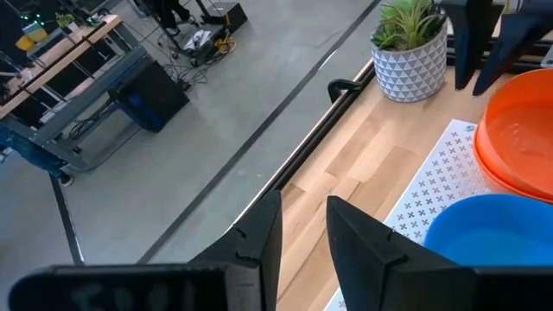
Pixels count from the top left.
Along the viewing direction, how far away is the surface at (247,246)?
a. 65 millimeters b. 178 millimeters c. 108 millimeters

a

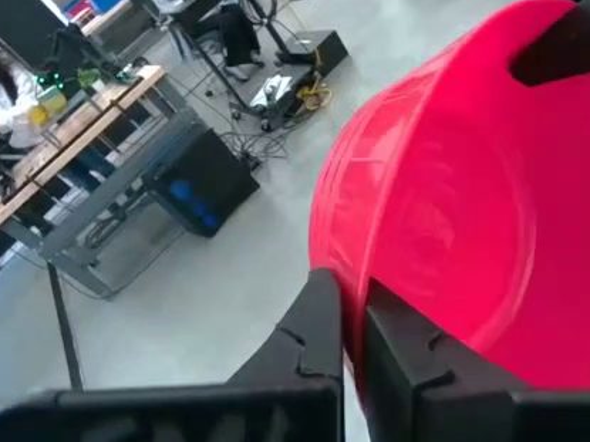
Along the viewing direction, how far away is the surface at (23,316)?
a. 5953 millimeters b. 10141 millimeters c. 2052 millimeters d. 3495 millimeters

d

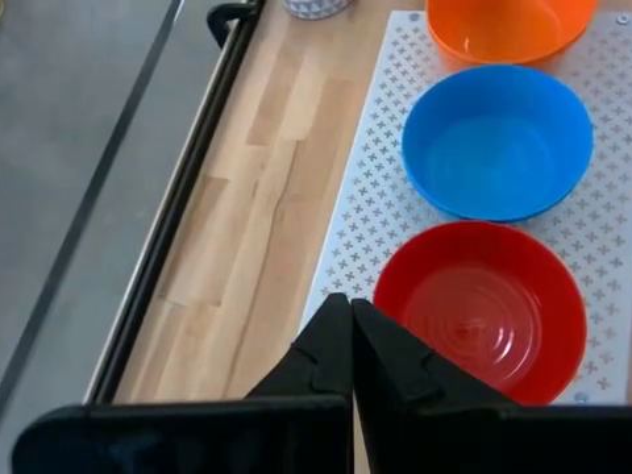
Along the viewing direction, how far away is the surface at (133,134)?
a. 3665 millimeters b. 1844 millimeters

b

